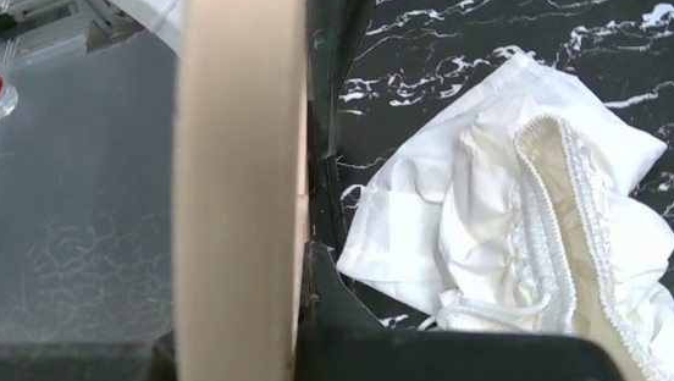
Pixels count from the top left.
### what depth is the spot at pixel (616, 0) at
Roughly 0.563 m from the viewpoint.

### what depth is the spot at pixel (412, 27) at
Roughly 0.625 m from the viewpoint.

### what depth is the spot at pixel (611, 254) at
Roughly 0.359 m from the viewpoint.

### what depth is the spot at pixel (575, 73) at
Roughly 0.536 m from the viewpoint.

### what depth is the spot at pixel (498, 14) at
Roughly 0.599 m from the viewpoint.

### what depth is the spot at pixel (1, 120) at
Roughly 0.780 m from the viewpoint.

